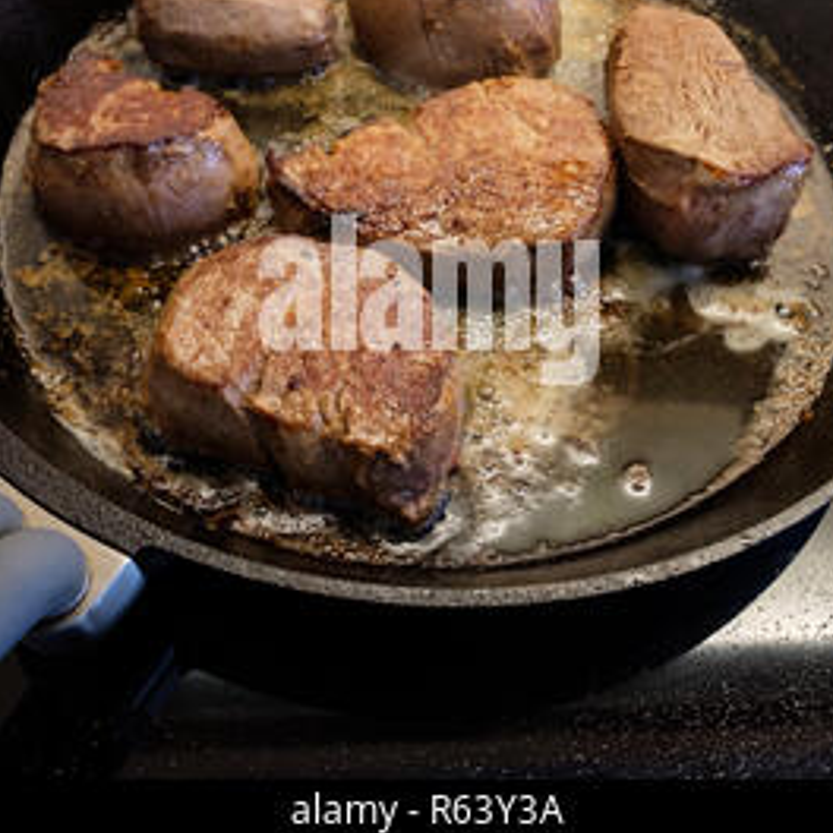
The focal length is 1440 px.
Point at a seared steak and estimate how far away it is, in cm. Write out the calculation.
Pixel: (462, 171)
Endpoints: (272, 190), (610, 156)
Size in pixels = √((610 - 272)² + (190 - 156)²) = 340 px
Physical size ≈ 9.7 cm
Distance from the camera = focal length × physical size / size in pixels = 1440 × 9.7 / 340 = 41.1 cm
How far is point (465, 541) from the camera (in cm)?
36.8
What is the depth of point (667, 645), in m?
0.36
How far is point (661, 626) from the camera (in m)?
0.36
